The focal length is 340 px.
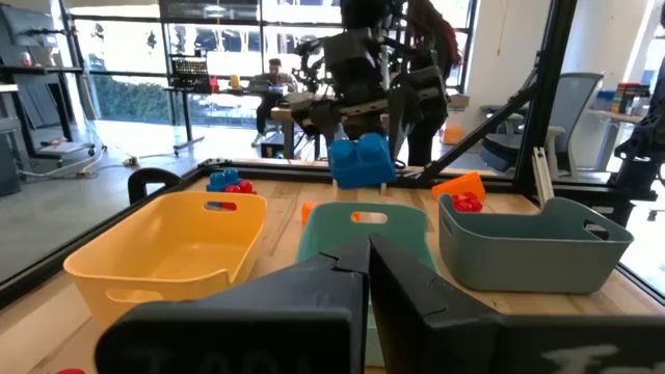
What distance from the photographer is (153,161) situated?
347.0cm

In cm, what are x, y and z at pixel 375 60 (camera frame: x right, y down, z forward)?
(4.5, -14.6, 38.0)

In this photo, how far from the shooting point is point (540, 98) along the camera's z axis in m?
0.693

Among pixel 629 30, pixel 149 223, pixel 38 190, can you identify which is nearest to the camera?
pixel 149 223

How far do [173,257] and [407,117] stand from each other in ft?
1.131

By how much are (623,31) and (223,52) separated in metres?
4.236

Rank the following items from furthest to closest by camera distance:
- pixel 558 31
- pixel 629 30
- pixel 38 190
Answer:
pixel 629 30 → pixel 38 190 → pixel 558 31

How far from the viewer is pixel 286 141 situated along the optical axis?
2159 mm

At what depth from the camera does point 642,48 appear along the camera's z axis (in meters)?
3.408

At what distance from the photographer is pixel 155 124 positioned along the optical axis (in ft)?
13.672

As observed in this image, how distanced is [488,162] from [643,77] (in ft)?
7.778

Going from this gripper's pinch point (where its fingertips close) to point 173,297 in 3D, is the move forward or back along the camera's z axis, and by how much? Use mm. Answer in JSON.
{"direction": "forward", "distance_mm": 167}

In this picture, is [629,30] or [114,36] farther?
[114,36]

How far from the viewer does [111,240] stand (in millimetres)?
345

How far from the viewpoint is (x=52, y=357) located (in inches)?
11.43

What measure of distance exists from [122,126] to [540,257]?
16.186ft

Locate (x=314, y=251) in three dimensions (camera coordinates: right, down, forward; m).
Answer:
(-0.026, 0.075, 0.409)

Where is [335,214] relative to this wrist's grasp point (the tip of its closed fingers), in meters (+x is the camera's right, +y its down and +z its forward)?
(-0.011, 0.013, 0.336)

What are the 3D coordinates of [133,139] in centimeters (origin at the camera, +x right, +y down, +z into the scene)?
(-238.8, -59.2, 393.9)

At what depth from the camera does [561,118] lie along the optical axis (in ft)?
8.747

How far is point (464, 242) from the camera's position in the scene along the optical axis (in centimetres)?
39.2

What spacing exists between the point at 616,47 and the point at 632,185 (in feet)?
12.472

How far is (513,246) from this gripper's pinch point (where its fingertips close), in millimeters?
326

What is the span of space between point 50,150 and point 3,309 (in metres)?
3.972

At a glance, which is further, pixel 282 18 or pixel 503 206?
pixel 282 18

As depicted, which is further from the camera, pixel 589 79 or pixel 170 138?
pixel 170 138

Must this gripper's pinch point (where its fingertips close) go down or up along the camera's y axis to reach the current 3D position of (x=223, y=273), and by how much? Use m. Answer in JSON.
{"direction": "down", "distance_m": 0.054}
